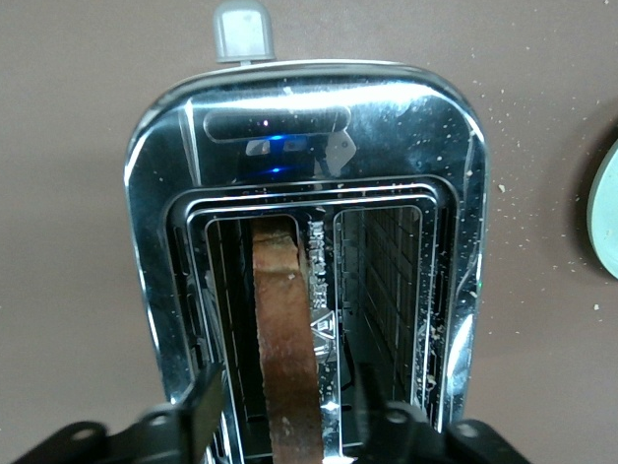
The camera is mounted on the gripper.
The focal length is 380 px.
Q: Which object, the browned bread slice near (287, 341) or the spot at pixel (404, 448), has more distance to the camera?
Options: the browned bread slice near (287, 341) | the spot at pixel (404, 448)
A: the browned bread slice near (287, 341)
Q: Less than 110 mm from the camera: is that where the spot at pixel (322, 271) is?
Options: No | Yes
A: No
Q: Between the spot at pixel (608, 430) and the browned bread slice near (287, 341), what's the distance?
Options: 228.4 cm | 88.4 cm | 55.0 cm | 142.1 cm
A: 55.0 cm
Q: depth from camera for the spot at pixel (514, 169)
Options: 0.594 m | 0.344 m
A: 0.344 m
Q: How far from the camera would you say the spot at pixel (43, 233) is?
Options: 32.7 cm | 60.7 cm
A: 32.7 cm
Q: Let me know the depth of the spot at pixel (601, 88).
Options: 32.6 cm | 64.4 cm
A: 32.6 cm
